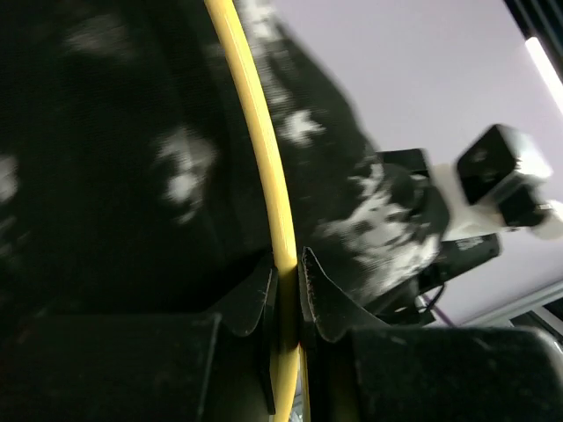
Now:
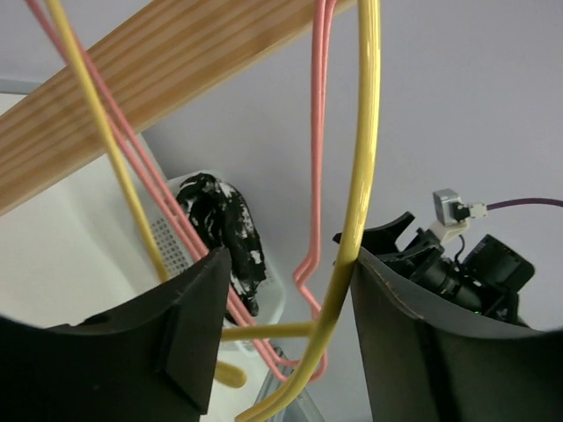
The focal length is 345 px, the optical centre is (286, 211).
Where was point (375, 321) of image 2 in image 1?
on the gripper
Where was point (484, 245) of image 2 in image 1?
moved
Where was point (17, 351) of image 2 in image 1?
on the gripper
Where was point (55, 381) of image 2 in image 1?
on the gripper
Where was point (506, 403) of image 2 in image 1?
on the gripper
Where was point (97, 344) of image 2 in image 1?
on the gripper
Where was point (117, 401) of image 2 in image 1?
on the gripper
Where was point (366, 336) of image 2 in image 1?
on the gripper
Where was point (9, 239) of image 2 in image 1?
out of view
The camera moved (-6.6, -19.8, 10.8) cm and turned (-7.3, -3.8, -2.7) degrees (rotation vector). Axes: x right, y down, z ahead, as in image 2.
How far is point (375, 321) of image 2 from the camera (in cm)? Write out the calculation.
Same point in image 1: it moves with the camera, so can't triangulate
Depth by eye ~ 10.3 cm
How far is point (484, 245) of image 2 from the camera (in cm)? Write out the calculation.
Same point in image 1: it moved, so can't triangulate
Depth by eye ~ 45.3 cm
